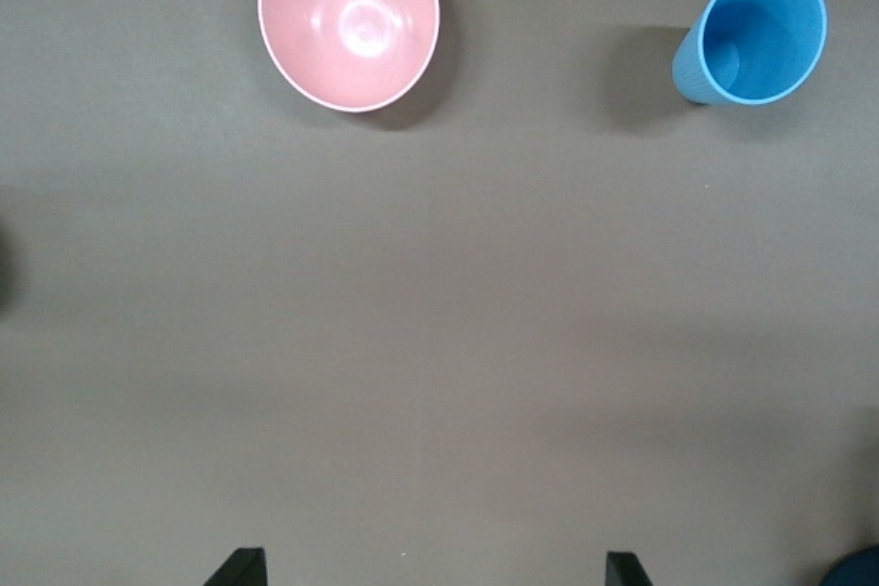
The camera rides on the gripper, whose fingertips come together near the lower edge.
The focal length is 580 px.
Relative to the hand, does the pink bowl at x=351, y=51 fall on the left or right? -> Left, judging by the image.
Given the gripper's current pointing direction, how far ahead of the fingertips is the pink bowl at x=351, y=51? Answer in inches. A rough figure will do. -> Approx. 13 inches.
